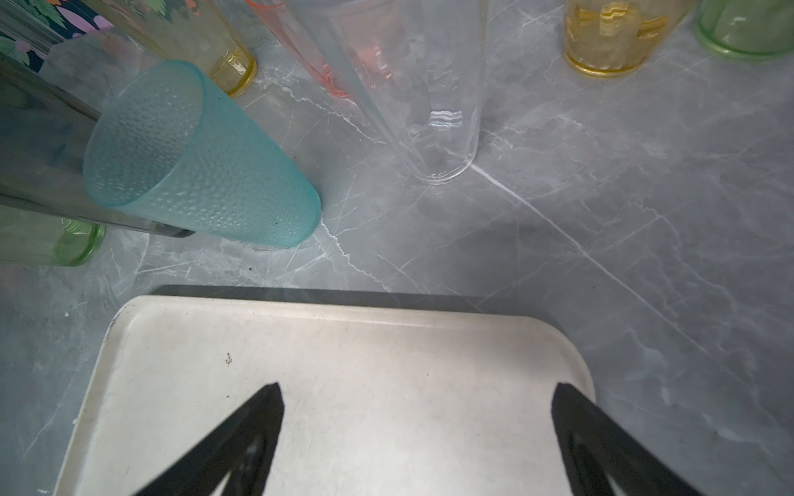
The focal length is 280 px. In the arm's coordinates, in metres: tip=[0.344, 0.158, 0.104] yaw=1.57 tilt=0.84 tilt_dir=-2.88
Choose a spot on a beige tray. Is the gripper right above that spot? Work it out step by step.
Beige tray: pixel (417, 395)
Going straight down, the gripper lands at: (452, 373)
Error right in the image ≈ -0.023 m
Error up in the image ≈ -0.013 m
Image right, in the arm's axes = (cos(yaw), sin(yaw)) = (cos(1.57), sin(1.57)) = (0.001, 1.000)
Image up, in the arm's axes = (-sin(yaw), cos(yaw)) = (-1.000, 0.001)
Move = error right × image right + error up × image up = -0.023 × (0.001, 1.000) + (-0.013) × (-1.000, 0.001) = (0.013, -0.023) m
New position = tip + move = (0.344, 0.158) + (0.013, -0.023) = (0.357, 0.135) m
Distance to move = √(0.013² + (-0.023)²) = 0.026 m
Lined up (within 0.02 m)? 0.026 ≥ 0.02, so no
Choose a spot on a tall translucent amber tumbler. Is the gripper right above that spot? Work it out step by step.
Tall translucent amber tumbler: pixel (616, 33)
Going straight down, the gripper lands at: (452, 373)
Error right in the image ≈ 0.118 m
Error up in the image ≈ 0.187 m
Image right, in the arm's axes = (cos(yaw), sin(yaw)) = (cos(1.57), sin(1.57)) = (0.001, 1.000)
Image up, in the arm's axes = (-sin(yaw), cos(yaw)) = (-1.000, 0.001)
Move = error right × image right + error up × image up = 0.118 × (0.001, 1.000) + 0.187 × (-1.000, 0.001) = (-0.187, 0.118) m
New position = tip + move = (0.344, 0.158) + (-0.187, 0.118) = (0.157, 0.276) m
Distance to move = √((-0.187)² + 0.118²) = 0.221 m
Lined up (within 0.02 m)? 0.221 ≥ 0.02, so no
